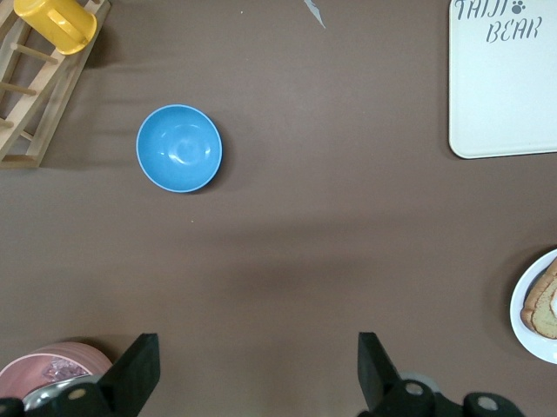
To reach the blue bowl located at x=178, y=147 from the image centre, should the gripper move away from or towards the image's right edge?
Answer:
away from
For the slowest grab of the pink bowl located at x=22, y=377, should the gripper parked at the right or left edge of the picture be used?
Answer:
right
